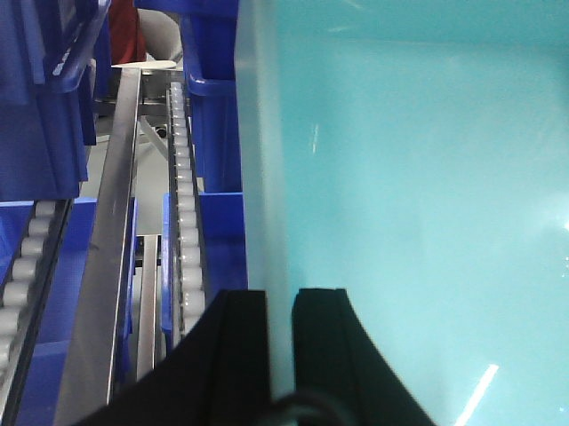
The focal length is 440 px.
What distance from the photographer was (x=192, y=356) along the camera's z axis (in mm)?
82

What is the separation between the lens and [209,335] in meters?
0.090

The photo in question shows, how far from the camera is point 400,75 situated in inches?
8.71

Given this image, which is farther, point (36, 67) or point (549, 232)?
point (36, 67)

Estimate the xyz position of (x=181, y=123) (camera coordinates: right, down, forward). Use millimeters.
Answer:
(-164, -125, 782)

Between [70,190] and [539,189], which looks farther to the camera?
[70,190]

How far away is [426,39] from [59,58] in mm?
408

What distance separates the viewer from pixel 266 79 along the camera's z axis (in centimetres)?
13.3

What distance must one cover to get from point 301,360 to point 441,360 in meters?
0.132

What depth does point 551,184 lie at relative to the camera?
22.3 centimetres

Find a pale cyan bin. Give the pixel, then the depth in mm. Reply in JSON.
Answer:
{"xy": [418, 177], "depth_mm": 210}

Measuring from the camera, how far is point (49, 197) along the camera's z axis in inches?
22.15

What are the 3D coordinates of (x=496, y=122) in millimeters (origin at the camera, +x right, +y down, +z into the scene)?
(111, -36, 220)

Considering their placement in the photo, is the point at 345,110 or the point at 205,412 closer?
the point at 205,412

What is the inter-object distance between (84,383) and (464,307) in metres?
0.304

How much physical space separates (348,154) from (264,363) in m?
0.141

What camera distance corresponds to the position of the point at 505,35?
0.230 m

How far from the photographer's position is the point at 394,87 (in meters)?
0.217
